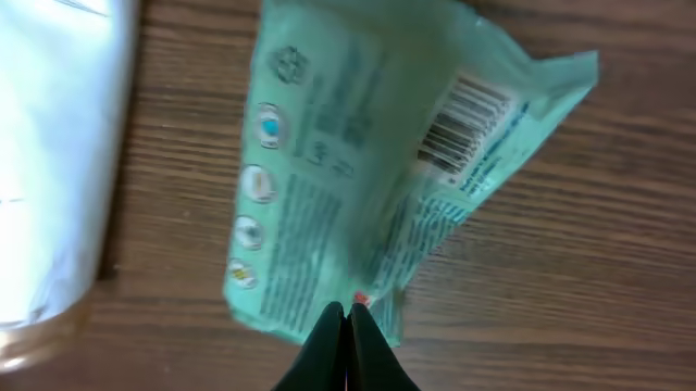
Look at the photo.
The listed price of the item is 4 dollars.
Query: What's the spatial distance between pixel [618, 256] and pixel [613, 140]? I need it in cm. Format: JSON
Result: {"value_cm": 4.7}
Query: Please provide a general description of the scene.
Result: A pale green packet with printed text, a column of round icons and a barcode lies on a brown, wood-grained surface. A whitish, blurred object is partly visible along the left side. The dark tips of a gripper extend into view from the bottom edge.
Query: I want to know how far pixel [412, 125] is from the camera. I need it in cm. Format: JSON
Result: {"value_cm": 10.1}
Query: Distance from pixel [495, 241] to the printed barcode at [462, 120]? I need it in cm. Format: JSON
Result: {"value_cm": 5.6}
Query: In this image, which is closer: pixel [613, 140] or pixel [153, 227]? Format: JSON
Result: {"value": "pixel [613, 140]"}
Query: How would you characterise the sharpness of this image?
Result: The image is rather soft and blurry, so most of the fine print cannot be read.
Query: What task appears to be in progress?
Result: The gripper appears to be approaching the packet, possibly to pick it up.
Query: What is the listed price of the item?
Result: 4 dollars
